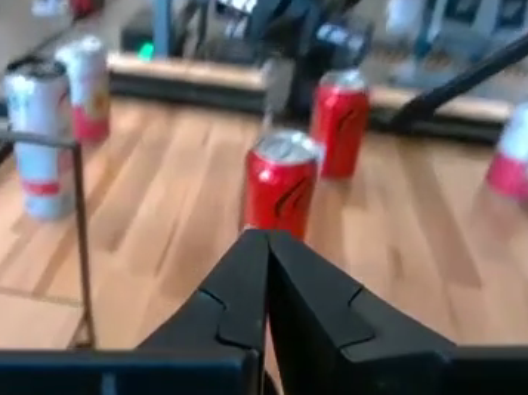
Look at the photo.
Q1. Turn this picture upside down. Is the red can located at (340,110) then on the left or right of the white can located at (80,55)?
A1. Left

Q2. Turning the photo upside down by spinning it 180 degrees, on which side would the white can located at (80,55) appear, left or right?
A2. Right

